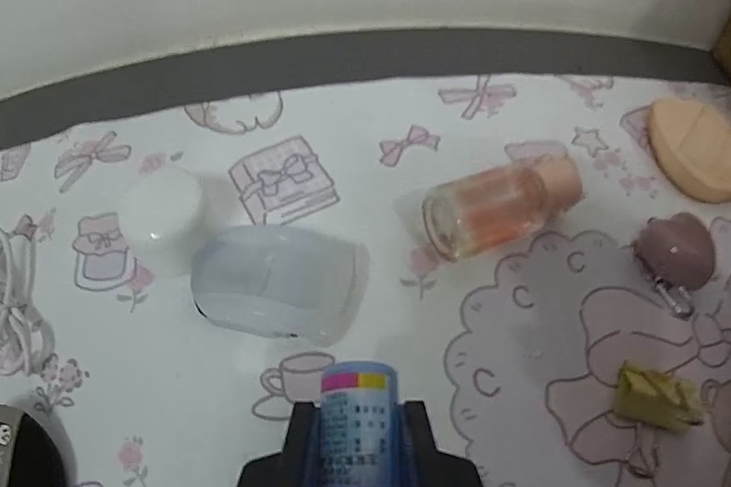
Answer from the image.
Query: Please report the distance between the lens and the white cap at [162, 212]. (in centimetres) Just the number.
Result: 16
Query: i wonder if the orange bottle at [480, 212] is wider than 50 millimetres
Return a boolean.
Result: False
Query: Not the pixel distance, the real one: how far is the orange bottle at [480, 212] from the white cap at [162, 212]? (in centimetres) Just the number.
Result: 11
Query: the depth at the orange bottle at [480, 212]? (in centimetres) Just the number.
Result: 17
